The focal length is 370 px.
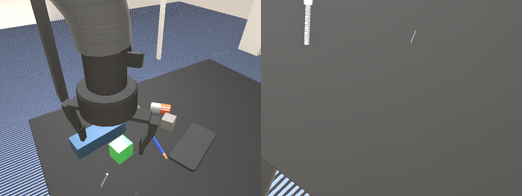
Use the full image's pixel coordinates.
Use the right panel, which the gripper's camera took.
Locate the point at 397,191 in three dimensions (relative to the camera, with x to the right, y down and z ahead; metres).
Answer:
(0.005, 0.081, 0.329)

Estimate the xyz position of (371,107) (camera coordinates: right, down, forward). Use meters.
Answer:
(-0.016, 0.008, 0.297)

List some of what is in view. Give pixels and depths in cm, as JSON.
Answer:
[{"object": "bolt", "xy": [307, 20], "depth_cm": 26.2}]

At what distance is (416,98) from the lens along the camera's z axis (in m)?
0.296

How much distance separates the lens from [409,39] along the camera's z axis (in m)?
0.278

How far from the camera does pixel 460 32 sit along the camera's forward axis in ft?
0.913

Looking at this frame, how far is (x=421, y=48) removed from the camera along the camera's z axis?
0.281 m

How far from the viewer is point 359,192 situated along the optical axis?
0.327 meters

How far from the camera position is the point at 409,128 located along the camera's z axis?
0.306 m

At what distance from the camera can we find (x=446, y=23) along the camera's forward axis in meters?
0.275

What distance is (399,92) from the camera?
293mm
